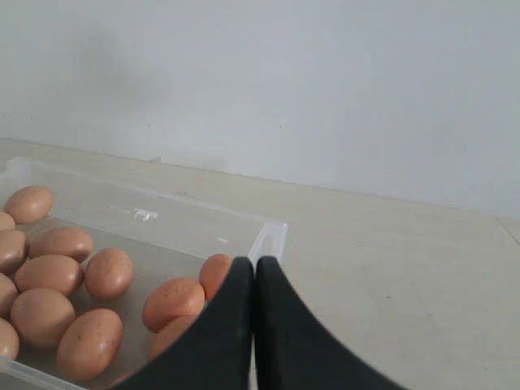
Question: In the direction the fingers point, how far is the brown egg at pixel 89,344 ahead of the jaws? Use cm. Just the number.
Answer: 14.0

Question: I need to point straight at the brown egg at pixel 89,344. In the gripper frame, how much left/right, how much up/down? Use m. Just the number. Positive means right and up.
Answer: (-0.124, -0.151)

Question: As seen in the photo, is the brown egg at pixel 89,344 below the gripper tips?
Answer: yes

